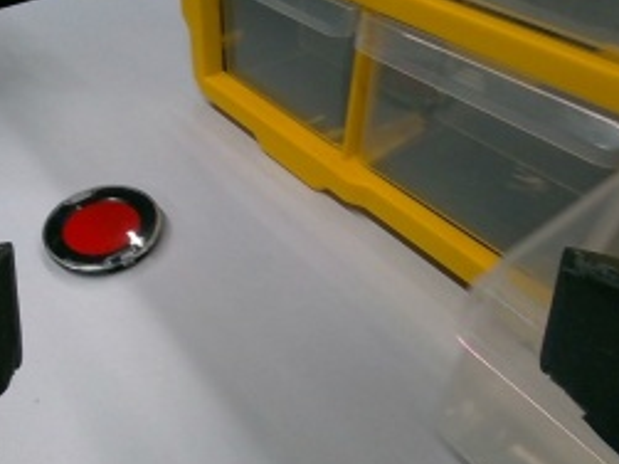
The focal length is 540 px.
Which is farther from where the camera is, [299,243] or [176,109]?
[176,109]

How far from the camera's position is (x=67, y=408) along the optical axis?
20.6cm

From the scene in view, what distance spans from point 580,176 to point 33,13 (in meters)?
0.483

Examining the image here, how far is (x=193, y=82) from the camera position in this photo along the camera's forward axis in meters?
0.391

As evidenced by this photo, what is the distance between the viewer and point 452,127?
0.241 m

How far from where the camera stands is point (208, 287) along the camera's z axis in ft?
0.838

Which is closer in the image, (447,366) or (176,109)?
(447,366)

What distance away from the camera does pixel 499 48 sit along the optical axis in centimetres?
19.8

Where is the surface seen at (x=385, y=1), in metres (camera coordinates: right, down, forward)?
(0.030, -0.095, 0.224)

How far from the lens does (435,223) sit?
0.865 feet

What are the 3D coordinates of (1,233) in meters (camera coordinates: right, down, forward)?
(-0.168, 0.001, 0.270)

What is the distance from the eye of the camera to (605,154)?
18.4 cm

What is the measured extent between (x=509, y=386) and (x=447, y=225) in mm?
117

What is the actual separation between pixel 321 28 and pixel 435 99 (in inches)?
2.39

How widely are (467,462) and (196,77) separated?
27.5 cm

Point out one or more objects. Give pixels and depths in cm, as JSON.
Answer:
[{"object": "disc", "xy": [104, 228], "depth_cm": 26.9}]

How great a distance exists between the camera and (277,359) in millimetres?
231

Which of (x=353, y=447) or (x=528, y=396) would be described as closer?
(x=528, y=396)
